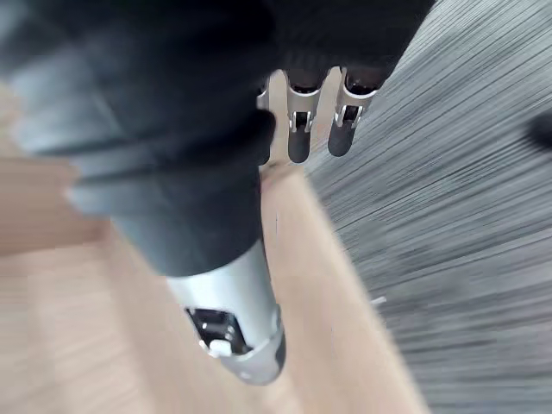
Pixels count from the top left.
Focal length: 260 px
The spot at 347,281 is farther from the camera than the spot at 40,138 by 24.1 in.
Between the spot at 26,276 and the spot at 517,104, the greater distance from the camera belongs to the spot at 26,276.
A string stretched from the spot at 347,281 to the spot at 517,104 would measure 19.0 in.
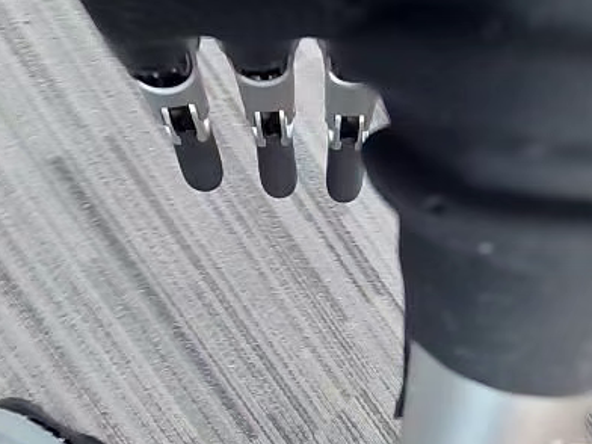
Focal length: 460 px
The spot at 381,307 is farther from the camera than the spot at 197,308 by 3.6 in.
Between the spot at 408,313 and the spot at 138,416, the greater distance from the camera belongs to the spot at 138,416.
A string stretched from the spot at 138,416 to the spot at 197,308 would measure 5.6 in.
